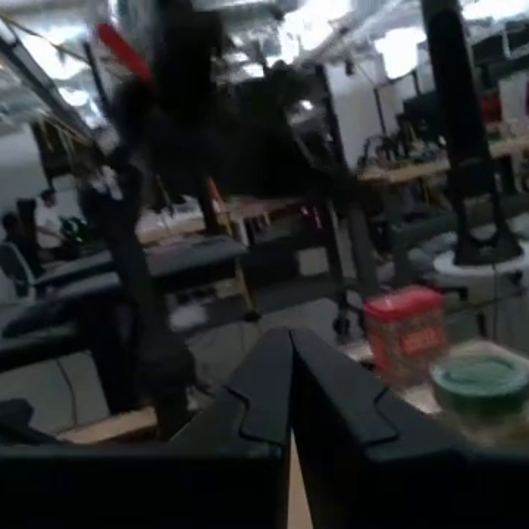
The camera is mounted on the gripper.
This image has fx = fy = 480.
Input: What move in the plane normal to the approach direction makes the tool tip face the jar at <482, 388> head-on? (in centimetres) Round it. Digits only. Count left and up as positive.
Output: (-10, -8)
Input: Tell me the along-axis distance from the gripper's tips to the jar at <482, 388>. (in centimetres) Round it. Digits only.
Output: 9
